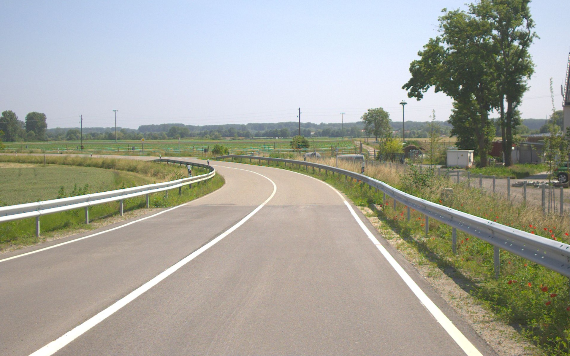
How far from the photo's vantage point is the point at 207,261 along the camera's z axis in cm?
1549

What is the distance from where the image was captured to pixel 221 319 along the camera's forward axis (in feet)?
32.4

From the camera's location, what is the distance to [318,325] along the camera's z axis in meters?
9.62

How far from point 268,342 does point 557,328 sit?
8.17ft

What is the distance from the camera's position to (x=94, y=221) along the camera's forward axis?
25787mm

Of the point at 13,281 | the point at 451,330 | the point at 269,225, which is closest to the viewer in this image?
the point at 451,330

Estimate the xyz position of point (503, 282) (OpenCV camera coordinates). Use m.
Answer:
(2.89, 1.41, 13.35)

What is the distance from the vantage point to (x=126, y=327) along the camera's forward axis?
933cm

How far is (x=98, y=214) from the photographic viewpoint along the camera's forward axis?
93.6 feet

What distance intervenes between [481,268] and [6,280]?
265 inches

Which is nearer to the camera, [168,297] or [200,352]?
[200,352]

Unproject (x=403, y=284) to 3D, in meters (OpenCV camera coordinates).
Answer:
(1.54, 1.40, 12.99)

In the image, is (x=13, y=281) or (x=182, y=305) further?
(x=13, y=281)

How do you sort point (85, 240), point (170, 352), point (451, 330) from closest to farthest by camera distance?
1. point (170, 352)
2. point (451, 330)
3. point (85, 240)

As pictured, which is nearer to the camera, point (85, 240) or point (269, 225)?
point (85, 240)

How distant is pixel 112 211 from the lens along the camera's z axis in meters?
29.7

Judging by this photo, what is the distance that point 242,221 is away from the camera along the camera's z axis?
83.6ft

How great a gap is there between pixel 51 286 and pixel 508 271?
5.49 m

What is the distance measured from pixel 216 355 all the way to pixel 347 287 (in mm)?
4770

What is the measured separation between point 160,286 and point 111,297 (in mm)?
1094

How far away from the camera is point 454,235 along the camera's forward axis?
19.8m

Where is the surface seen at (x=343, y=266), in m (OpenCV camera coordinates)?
(0.90, 1.37, 15.15)

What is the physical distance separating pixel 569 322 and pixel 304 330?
2.38 m
